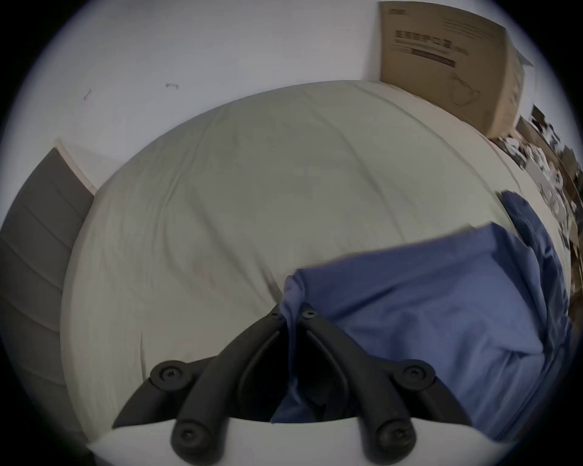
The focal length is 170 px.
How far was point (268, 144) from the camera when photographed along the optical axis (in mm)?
238

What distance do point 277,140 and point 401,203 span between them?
0.199 meters

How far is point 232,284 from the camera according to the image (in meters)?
0.130

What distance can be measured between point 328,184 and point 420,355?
173 mm

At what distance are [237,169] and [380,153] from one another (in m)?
0.192

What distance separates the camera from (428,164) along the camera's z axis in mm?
175

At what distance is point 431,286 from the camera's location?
10.5cm

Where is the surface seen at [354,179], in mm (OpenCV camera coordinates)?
(68, -58, 172)

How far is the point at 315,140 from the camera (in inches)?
8.93

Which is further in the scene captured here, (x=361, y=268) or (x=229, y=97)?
(x=229, y=97)

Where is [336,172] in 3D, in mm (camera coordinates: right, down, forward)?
(51, -68, 181)

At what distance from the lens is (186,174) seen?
0.235 meters

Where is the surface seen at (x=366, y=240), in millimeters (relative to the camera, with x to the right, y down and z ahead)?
(62, 6, 133)

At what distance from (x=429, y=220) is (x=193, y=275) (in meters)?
0.229

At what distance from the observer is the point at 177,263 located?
0.484ft

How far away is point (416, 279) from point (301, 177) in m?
0.151

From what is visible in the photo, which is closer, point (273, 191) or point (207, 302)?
point (207, 302)

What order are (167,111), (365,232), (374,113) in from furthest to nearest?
(167,111)
(374,113)
(365,232)

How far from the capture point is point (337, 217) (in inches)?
5.88

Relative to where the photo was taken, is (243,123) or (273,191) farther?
(243,123)

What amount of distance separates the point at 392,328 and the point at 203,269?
0.160m

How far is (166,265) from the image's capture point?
0.486 ft

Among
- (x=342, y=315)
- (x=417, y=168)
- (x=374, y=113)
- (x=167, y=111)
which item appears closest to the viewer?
(x=342, y=315)
